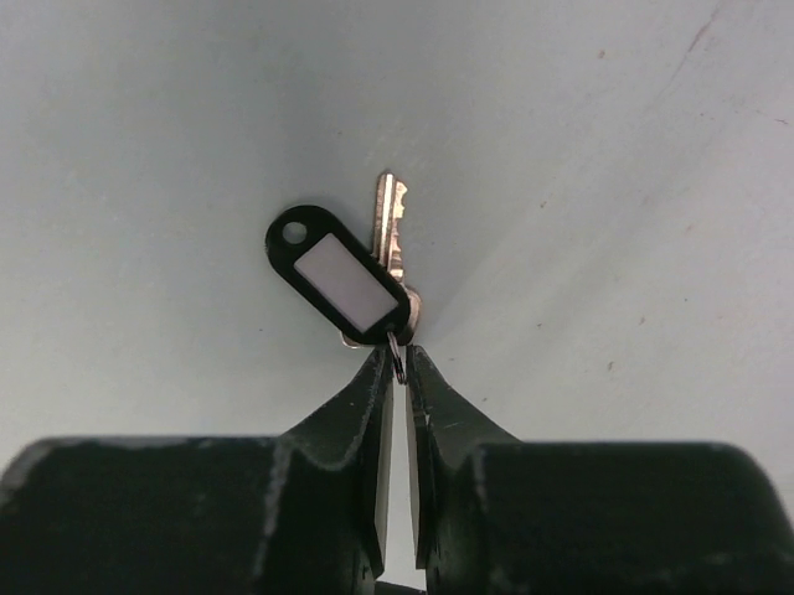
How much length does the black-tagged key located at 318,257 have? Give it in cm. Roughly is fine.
5 cm.

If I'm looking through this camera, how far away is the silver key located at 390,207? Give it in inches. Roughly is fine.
5 in.

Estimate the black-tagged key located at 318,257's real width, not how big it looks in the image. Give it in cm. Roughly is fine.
2 cm.

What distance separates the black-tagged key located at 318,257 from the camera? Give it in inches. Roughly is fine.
5 in.

